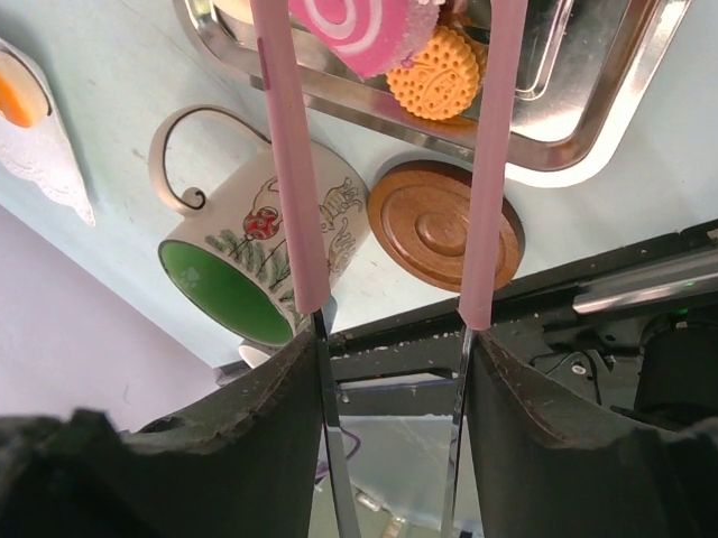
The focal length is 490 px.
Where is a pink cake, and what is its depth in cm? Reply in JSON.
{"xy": [373, 30], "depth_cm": 19.7}
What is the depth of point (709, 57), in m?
0.188
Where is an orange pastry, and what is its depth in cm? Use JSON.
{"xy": [435, 84], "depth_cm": 23.7}
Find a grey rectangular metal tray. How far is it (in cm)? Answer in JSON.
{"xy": [595, 39], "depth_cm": 20.1}
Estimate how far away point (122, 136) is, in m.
0.443
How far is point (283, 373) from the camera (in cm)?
10.0
